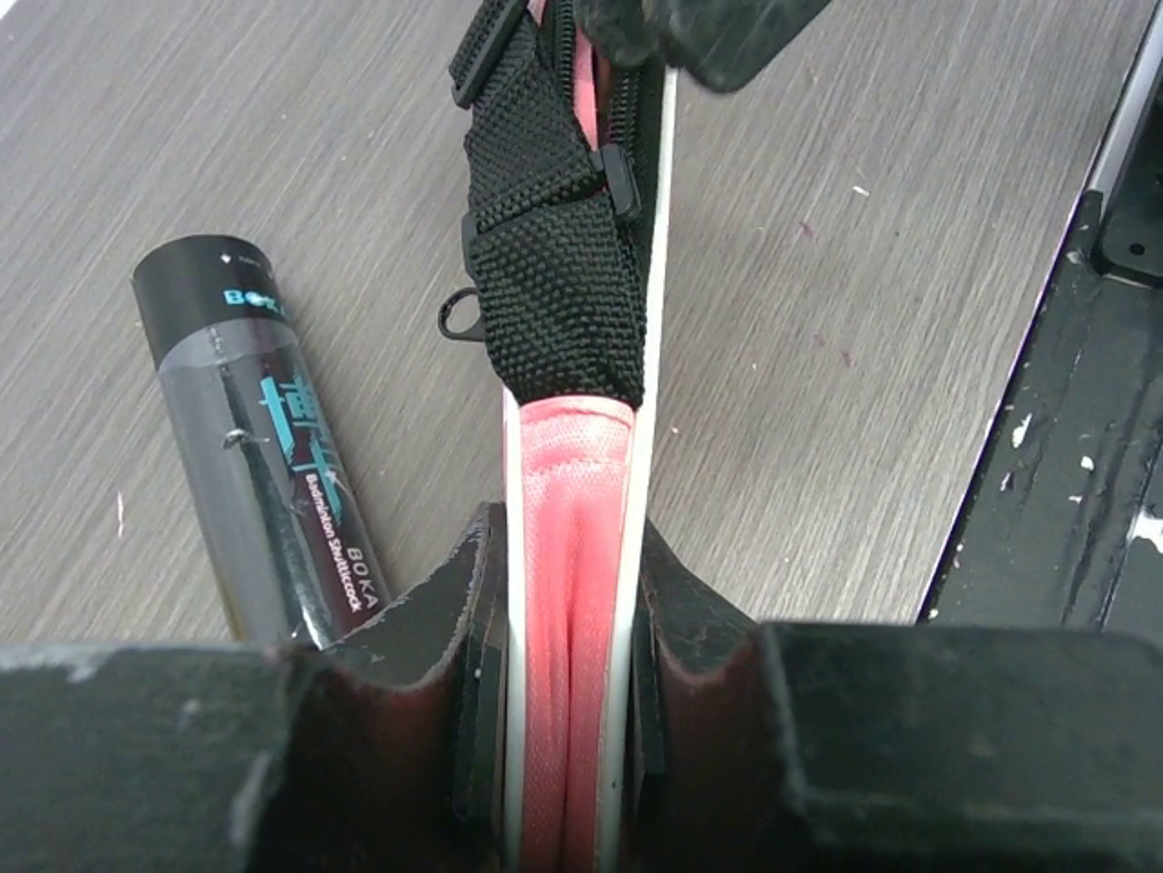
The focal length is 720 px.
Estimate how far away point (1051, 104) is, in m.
0.362
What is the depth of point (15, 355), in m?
0.414
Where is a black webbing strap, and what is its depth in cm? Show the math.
Location: (551, 262)
Edges: (470, 213), (632, 196)
Apparent size = √((632 - 470)² + (213 - 196)²) = 163 px
Physical size ≈ 2.4 cm
Depth = focal length × physical size / apparent size = 720 × 2.4 / 163 = 10.6 cm
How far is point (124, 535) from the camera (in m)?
0.368
